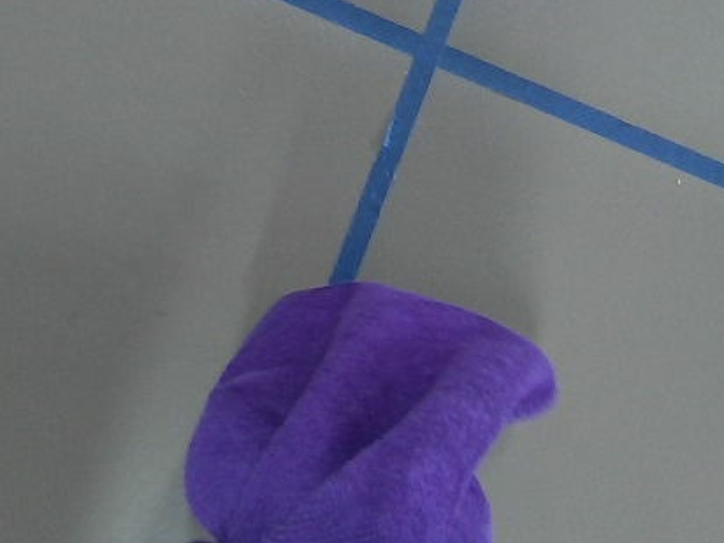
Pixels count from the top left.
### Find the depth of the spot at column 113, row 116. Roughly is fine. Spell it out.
Three hundred ten millimetres

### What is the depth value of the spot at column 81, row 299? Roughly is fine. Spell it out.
Three hundred twelve millimetres

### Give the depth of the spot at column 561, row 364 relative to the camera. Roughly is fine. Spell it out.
Three hundred forty-seven millimetres

